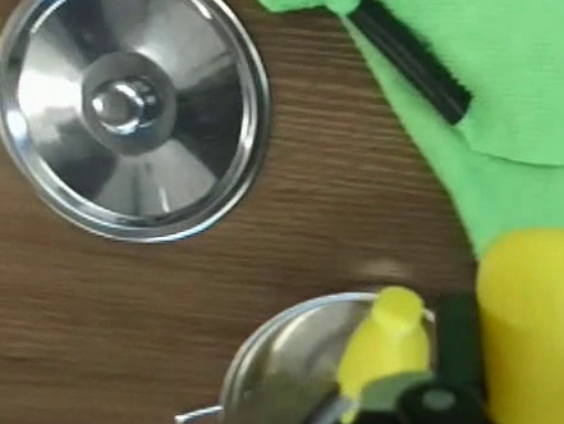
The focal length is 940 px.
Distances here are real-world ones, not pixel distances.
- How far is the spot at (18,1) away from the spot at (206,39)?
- 67 millimetres
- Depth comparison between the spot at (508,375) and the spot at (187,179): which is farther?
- the spot at (187,179)
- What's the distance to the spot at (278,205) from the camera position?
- 333 millimetres
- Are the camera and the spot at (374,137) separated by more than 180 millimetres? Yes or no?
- yes
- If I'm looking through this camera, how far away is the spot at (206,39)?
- 321 millimetres
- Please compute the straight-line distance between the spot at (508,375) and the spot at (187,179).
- 198 millimetres
